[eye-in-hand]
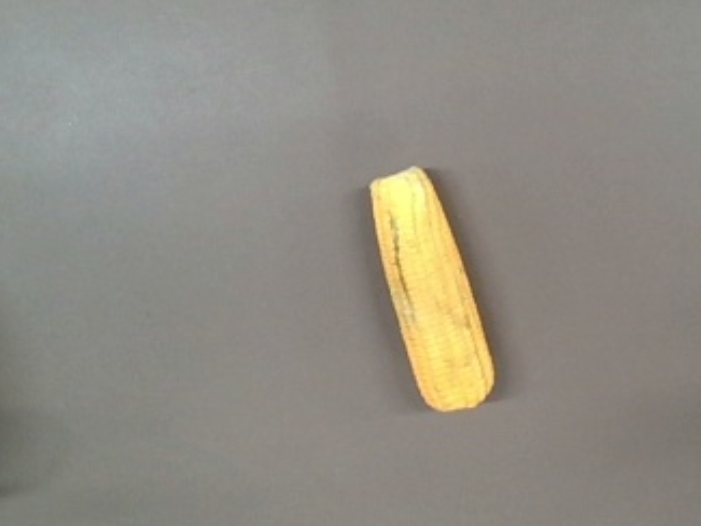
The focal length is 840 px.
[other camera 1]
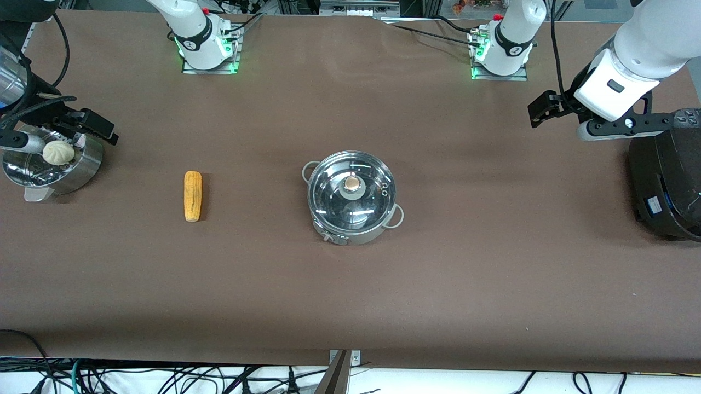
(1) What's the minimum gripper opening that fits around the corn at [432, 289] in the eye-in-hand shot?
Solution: Approx. 5.1cm.
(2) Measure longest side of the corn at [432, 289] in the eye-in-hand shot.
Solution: Approx. 15.1cm.
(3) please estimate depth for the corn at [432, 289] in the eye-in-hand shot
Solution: Approx. 51.1cm.
